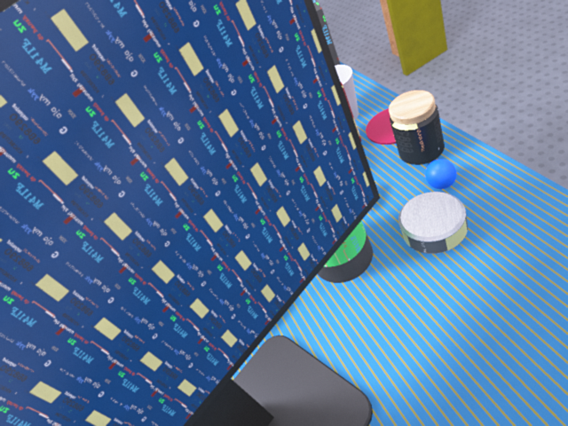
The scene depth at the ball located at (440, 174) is 24 in.
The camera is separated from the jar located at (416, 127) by 25 in.
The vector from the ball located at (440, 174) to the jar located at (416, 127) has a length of 3 in.
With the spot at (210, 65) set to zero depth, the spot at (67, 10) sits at -3 in.
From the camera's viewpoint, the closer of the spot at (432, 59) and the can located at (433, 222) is the can located at (433, 222).
